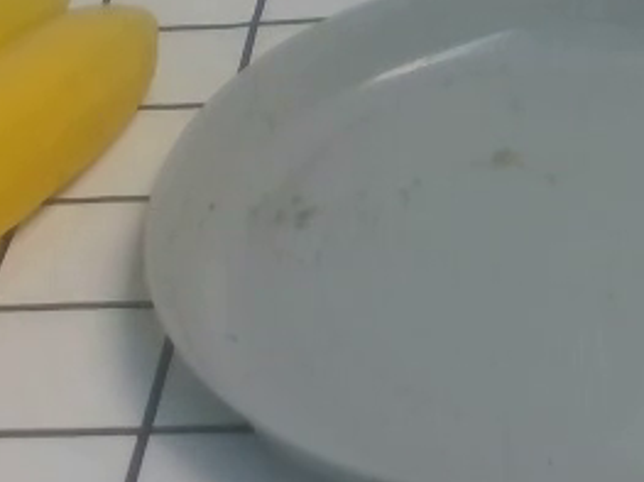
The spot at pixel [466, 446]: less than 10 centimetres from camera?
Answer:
no
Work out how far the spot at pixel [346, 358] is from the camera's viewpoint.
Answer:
32.9 centimetres or so.
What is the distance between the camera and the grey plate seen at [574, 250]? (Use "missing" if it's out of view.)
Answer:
Approximately 34.6 centimetres.
